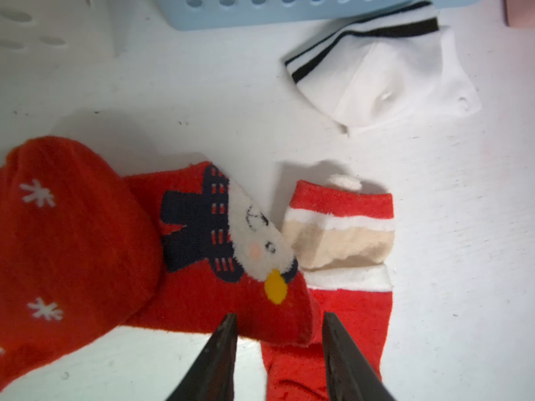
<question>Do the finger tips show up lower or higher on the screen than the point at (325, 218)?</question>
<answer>Lower</answer>
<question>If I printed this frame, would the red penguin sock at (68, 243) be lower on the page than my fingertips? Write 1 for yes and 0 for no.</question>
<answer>0</answer>
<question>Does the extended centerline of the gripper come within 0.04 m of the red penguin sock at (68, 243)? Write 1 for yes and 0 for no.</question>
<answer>0</answer>
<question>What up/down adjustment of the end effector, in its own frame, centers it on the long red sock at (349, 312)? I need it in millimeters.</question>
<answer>36 mm down</answer>
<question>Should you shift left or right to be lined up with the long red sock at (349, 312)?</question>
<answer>Right</answer>
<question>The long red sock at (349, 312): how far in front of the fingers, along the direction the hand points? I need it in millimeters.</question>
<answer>33 mm</answer>
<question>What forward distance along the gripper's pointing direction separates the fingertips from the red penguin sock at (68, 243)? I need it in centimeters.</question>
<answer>0.9 cm</answer>
